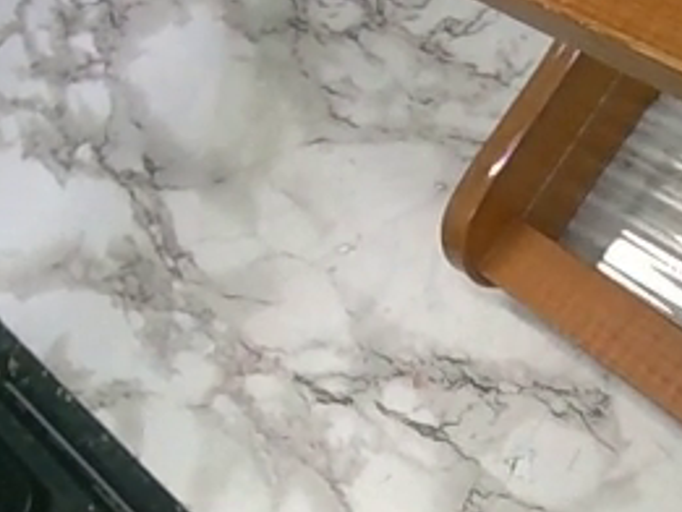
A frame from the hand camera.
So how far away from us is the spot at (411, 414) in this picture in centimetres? 33 cm
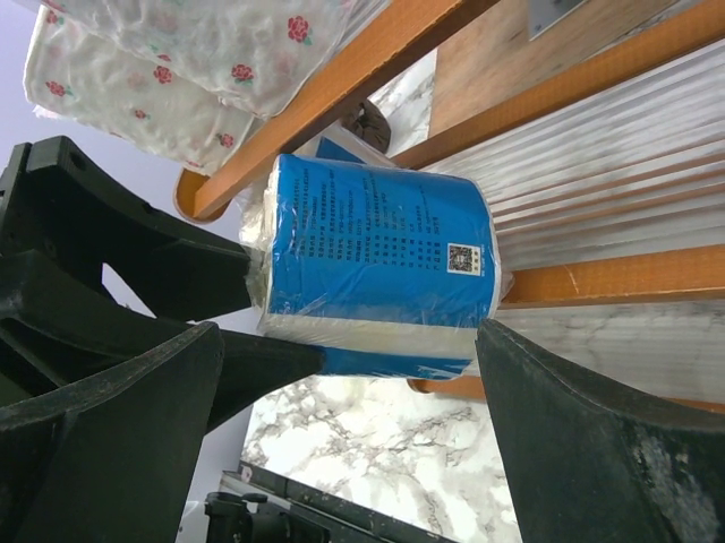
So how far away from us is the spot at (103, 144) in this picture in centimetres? 84 cm
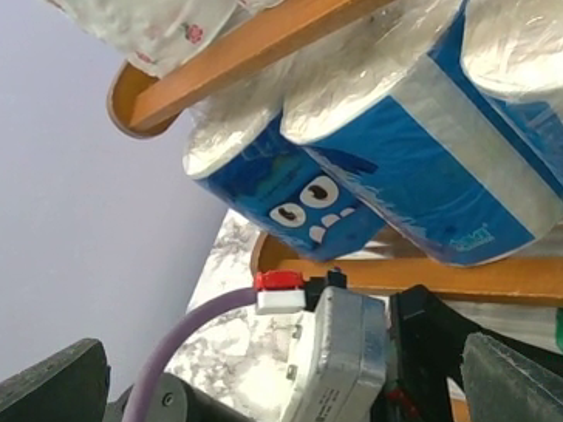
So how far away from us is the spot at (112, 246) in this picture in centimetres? 93 cm
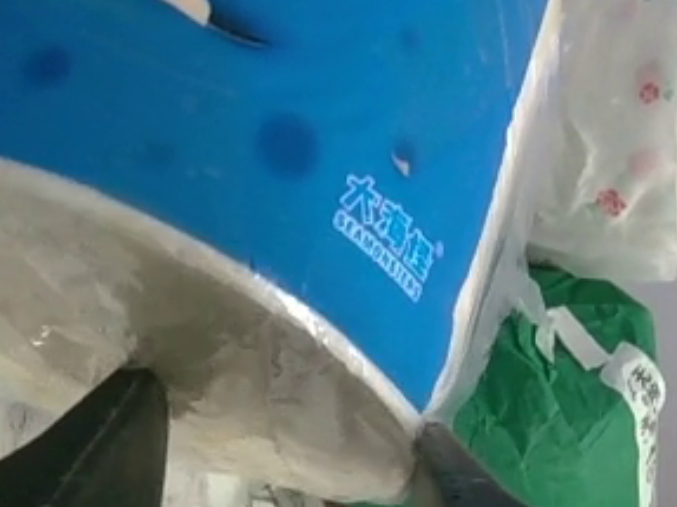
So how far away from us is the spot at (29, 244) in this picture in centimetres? 12 cm
